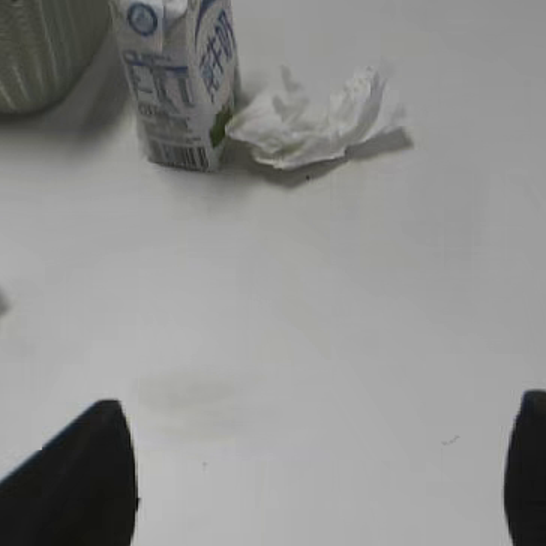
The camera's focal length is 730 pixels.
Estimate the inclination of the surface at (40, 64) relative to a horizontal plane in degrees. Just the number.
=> 78
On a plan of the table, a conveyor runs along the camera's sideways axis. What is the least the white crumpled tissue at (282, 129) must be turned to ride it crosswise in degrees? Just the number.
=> 67
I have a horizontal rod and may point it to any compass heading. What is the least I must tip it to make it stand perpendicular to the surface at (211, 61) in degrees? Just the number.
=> 6
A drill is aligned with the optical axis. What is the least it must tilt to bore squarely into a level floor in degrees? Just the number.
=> 32
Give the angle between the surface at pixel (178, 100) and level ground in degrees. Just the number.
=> 89
